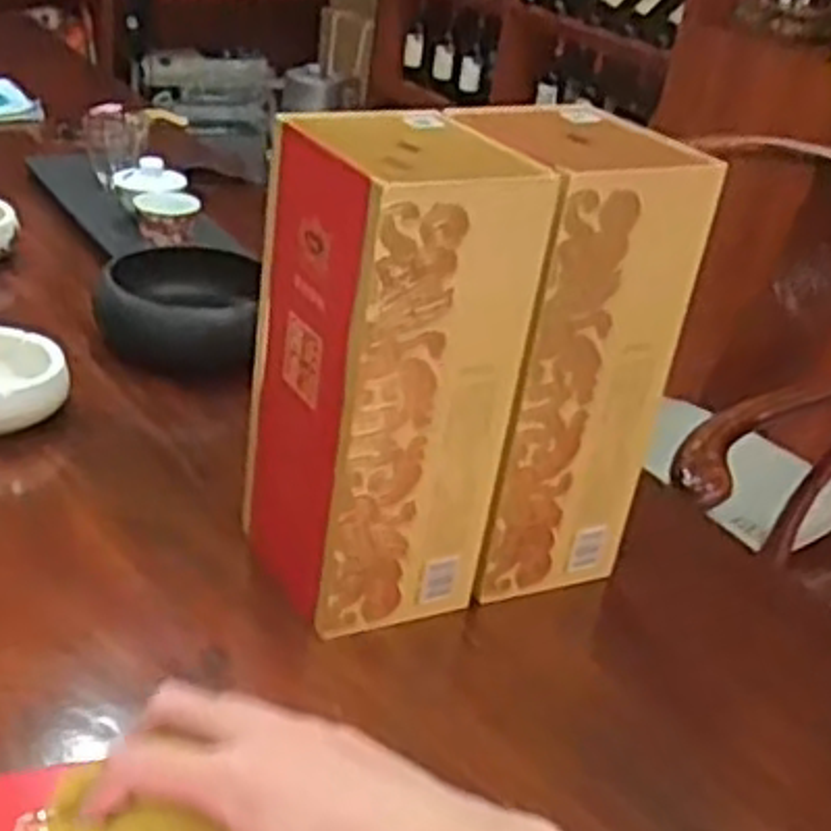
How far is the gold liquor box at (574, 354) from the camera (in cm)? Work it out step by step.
Edges: (580, 104), (602, 580)
Real size ~ 32.8 cm
Apparent size = sqrt((602 - 580)**2 + (580 - 104)**2) = 477 px
Focal length ~ 1160 px
Distance from the camera = focal length * real size / apparent size = 1160 * 32.8 / 477 = 79.8 cm
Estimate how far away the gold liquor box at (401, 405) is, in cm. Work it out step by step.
Edges: (421, 109), (378, 629)
Real size ~ 34.0 cm
Apparent size = sqrt((421 - 378)**2 + (629 - 109)**2) = 522 px
Distance from the camera = focal length * real size / apparent size = 1160 * 34.0 / 522 = 75.6 cm
